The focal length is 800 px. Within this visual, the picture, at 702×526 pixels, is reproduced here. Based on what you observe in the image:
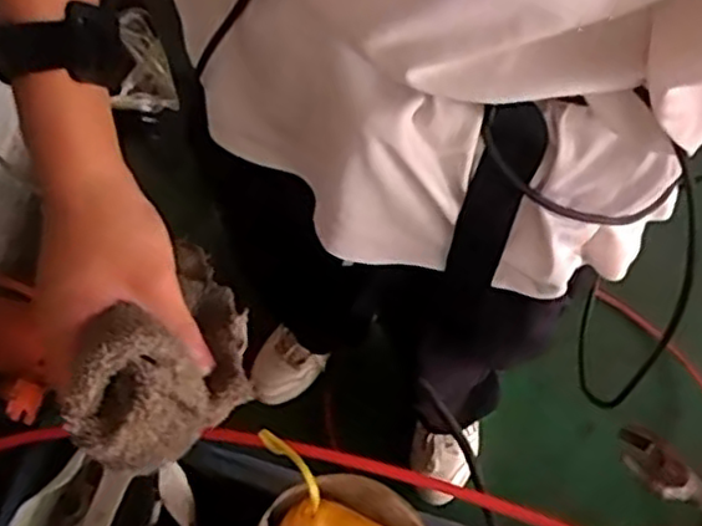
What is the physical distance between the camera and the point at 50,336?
1.267 feet

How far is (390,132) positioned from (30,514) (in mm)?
395

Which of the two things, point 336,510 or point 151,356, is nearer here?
point 151,356

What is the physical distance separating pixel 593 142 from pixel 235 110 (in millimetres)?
231

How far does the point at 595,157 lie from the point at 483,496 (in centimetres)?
27.0

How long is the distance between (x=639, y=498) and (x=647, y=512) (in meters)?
0.029

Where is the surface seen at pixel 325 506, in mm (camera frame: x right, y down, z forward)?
(-17, 175, 555)

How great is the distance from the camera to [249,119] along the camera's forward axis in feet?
1.751

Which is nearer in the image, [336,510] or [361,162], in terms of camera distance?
[361,162]

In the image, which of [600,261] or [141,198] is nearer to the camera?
[141,198]

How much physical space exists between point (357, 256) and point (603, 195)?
152mm

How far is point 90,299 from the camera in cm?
39.3

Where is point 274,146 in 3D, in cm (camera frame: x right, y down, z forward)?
(-4.8, -7.4, 53.8)

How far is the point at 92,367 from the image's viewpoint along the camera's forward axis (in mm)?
360

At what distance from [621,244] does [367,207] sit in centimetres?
17.0

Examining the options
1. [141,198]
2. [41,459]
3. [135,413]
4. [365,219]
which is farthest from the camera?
[41,459]

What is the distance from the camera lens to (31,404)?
0.960 metres

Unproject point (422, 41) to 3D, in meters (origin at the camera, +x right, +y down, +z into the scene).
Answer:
(0.034, -0.099, 0.375)

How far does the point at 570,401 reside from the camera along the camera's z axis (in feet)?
4.310

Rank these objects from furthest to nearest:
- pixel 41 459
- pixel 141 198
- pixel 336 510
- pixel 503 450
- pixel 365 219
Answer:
pixel 503 450 > pixel 41 459 > pixel 336 510 > pixel 365 219 > pixel 141 198

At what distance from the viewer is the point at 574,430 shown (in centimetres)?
129.6

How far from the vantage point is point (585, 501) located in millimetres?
1246

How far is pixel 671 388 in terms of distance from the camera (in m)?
1.312
